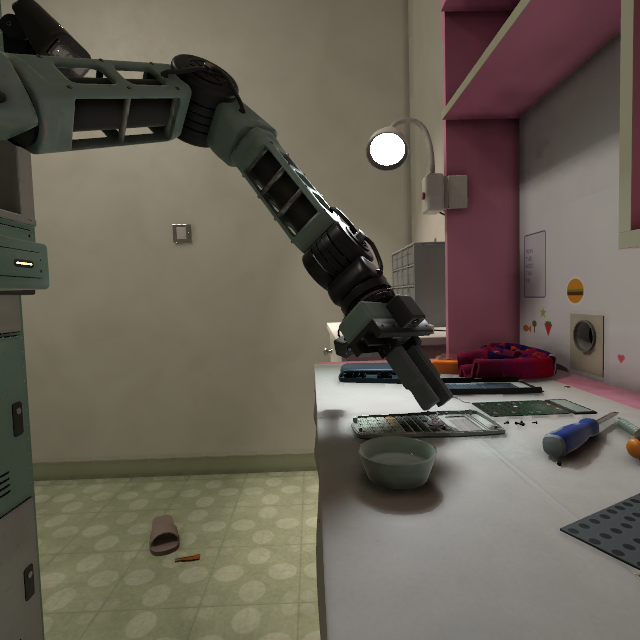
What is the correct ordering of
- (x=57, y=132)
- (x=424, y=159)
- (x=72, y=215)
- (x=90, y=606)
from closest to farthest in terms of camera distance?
(x=57, y=132) < (x=90, y=606) < (x=424, y=159) < (x=72, y=215)

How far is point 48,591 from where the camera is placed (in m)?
1.241

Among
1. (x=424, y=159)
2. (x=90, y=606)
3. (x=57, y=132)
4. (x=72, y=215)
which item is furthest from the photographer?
(x=72, y=215)

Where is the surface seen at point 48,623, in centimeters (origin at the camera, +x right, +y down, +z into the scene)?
(-72.4, 80.9, 111.7)

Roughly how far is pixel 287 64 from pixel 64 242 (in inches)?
52.37

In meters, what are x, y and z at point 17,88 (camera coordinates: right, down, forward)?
(-0.304, -0.232, 0.421)

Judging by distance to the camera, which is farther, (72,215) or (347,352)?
(72,215)

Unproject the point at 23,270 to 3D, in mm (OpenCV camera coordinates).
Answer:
(-295, -49, 417)

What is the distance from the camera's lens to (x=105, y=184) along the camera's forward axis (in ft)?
6.409

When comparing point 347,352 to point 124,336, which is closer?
point 347,352

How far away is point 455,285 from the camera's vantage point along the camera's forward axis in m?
0.922

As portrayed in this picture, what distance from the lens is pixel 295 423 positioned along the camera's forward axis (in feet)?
6.679

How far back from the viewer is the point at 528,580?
0.217 meters

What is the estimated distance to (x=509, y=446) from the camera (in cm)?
40.5

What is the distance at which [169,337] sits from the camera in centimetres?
200.0

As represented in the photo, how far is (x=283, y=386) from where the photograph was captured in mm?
2024

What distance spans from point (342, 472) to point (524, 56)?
700 mm

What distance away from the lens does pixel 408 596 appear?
0.208 meters

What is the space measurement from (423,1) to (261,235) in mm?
1160

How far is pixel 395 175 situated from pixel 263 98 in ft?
2.330

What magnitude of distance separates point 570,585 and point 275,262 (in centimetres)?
185.5

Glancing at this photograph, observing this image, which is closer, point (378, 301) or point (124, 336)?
point (378, 301)

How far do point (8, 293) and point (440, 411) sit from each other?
2.181 ft
